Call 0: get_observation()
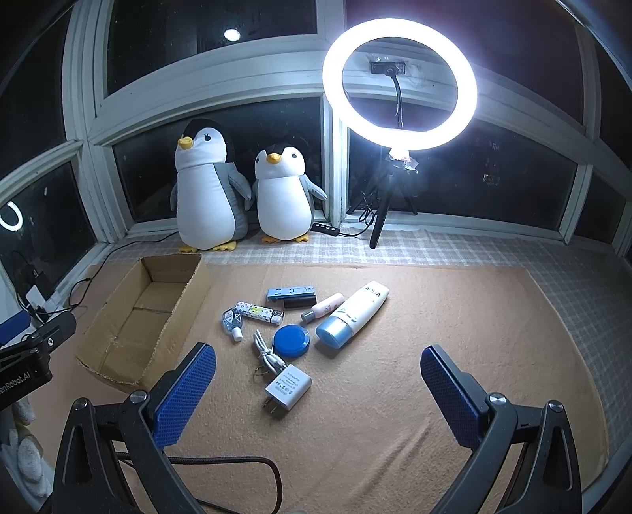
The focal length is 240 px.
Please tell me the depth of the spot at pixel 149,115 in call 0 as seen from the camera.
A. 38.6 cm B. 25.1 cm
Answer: A
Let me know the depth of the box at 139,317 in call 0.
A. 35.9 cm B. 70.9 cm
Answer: A
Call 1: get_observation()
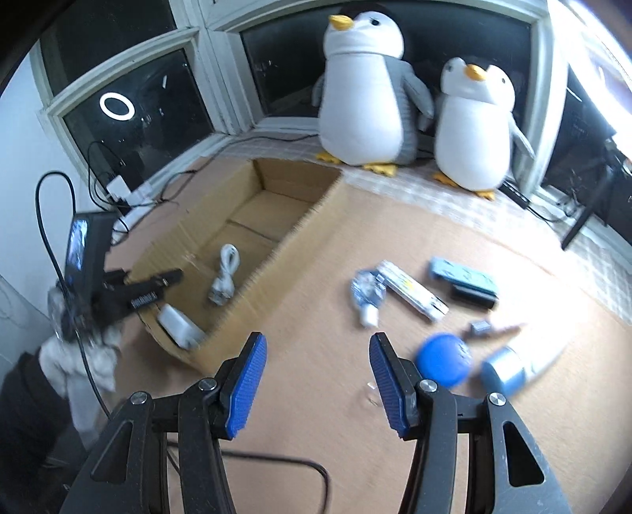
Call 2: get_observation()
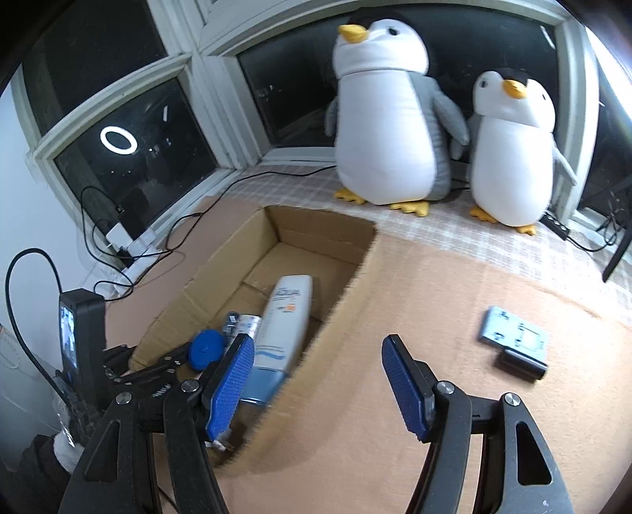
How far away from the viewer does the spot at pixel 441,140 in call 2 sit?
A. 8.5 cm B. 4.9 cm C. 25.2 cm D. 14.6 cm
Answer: C
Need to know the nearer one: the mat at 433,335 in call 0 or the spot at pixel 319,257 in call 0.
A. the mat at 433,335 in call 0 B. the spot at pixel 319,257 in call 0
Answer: A
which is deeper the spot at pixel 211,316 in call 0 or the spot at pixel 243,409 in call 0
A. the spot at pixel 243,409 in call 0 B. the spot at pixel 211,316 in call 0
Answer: B
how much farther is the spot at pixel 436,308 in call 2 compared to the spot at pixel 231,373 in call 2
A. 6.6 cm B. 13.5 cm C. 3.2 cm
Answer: B
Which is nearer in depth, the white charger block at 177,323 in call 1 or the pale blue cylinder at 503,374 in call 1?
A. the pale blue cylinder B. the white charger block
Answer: A
